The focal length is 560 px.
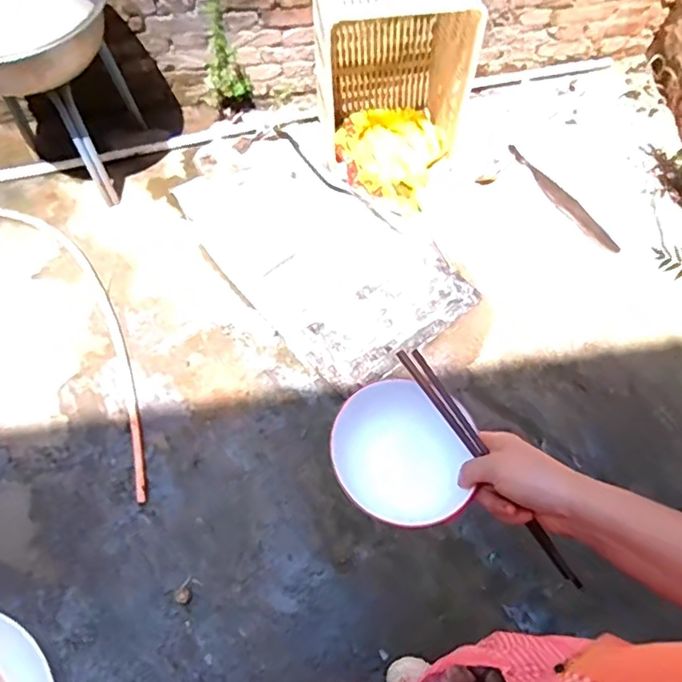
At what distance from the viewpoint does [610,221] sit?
171.0 centimetres

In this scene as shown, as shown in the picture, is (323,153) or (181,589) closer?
(181,589)

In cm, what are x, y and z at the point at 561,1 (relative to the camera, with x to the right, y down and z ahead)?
(66.6, -102.5, 170.3)

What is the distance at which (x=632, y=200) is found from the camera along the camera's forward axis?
1.734 meters

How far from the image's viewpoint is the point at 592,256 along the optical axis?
168.3 cm

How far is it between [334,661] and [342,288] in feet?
3.031

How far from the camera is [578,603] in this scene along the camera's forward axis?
48.42 inches

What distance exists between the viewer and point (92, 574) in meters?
1.251

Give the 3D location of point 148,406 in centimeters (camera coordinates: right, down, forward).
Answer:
(-49.1, 16.8, 143.6)

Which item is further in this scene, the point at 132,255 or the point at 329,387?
the point at 132,255

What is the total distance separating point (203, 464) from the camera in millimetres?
1380

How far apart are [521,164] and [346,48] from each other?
645 millimetres

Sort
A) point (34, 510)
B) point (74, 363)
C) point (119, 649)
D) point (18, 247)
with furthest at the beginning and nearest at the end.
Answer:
point (18, 247), point (74, 363), point (34, 510), point (119, 649)

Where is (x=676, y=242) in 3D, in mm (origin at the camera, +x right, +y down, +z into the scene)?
(967, -284, 1625)

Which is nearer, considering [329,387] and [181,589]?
[181,589]

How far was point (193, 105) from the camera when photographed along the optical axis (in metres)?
1.876

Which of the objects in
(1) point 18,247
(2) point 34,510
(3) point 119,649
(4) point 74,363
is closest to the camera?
(3) point 119,649

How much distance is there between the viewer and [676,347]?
57.83 inches

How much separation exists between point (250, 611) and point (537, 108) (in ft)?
5.622

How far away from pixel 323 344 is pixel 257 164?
650 mm

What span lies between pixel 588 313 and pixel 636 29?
0.925 meters

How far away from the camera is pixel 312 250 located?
1648 mm

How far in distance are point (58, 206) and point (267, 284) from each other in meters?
0.697
